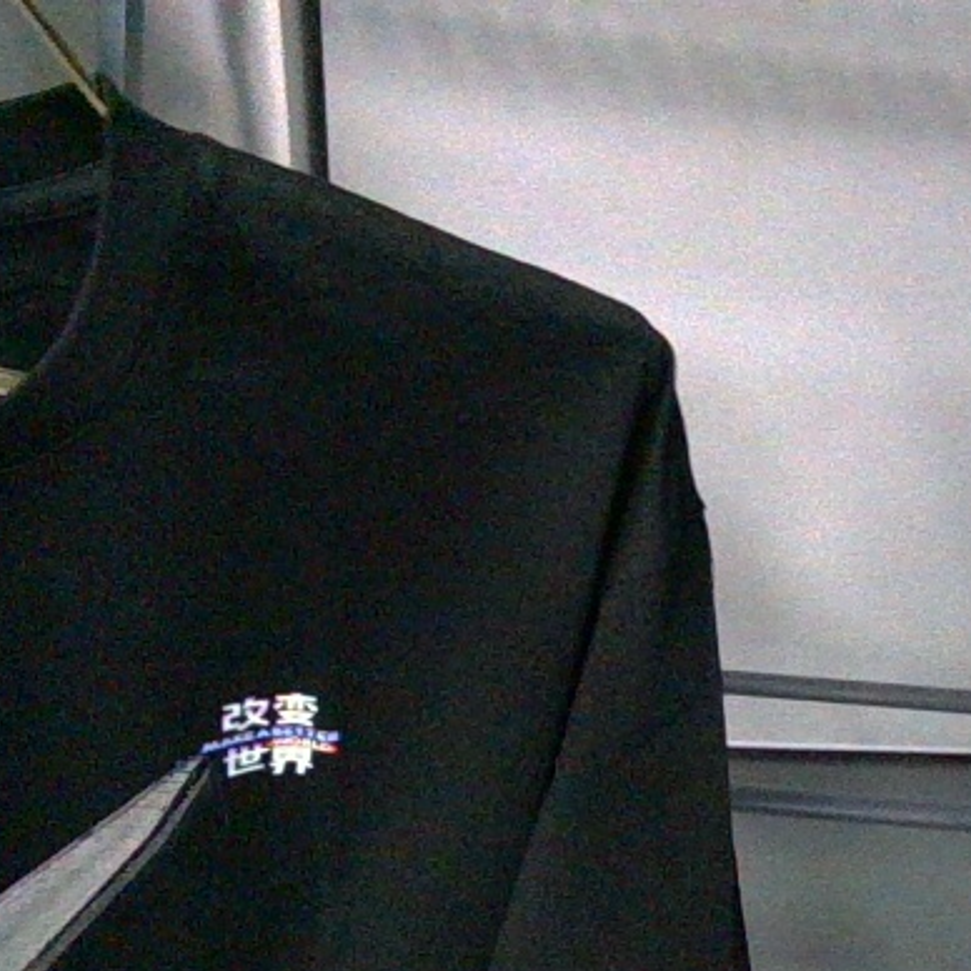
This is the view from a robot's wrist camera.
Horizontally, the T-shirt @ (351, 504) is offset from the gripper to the left.
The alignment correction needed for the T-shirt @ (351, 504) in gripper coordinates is 6.2 cm left and 5.3 cm down.
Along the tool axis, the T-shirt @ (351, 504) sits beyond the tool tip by 19.5 cm.
